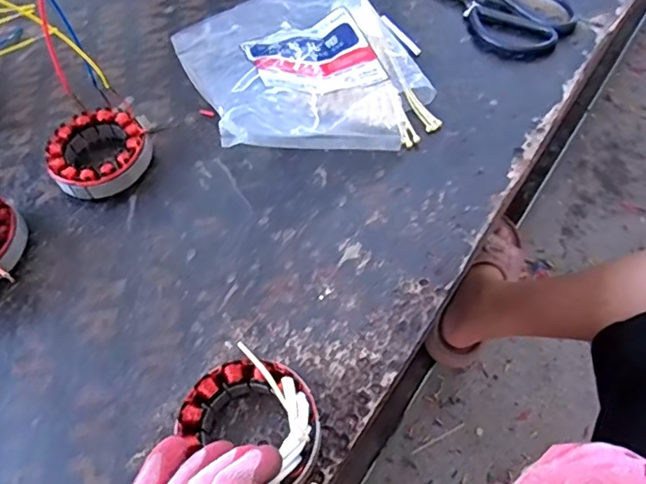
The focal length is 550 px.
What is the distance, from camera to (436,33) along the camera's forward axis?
0.553m

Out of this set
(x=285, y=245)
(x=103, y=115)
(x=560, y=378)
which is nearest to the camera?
(x=285, y=245)

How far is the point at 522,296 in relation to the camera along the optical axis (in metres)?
0.663

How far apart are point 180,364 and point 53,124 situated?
11.73 inches

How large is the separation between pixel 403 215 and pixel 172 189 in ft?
0.656

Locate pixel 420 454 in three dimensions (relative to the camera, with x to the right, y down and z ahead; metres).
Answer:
(0.153, 0.337, 0.878)

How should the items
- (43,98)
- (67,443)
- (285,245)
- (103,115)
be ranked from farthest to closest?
(43,98), (103,115), (285,245), (67,443)

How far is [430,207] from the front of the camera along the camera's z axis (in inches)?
17.48

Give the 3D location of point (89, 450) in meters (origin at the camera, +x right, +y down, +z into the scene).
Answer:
(-0.155, 0.138, 0.358)

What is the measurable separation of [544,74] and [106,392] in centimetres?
46.0

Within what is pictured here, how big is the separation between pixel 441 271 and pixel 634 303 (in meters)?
0.259

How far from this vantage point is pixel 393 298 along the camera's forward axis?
1.323 ft

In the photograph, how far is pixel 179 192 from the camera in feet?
1.547

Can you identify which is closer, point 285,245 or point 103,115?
point 285,245

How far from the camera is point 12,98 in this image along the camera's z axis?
0.561 m

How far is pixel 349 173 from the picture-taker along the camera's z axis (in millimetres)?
469

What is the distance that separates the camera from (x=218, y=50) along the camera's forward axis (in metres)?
0.552

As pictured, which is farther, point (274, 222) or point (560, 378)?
point (560, 378)

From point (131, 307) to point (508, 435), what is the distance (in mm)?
697

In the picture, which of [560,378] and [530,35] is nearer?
[530,35]

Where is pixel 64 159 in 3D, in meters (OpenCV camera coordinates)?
(-0.223, -0.072, 0.464)

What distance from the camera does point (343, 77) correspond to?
500mm

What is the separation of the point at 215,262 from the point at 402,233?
0.490 ft
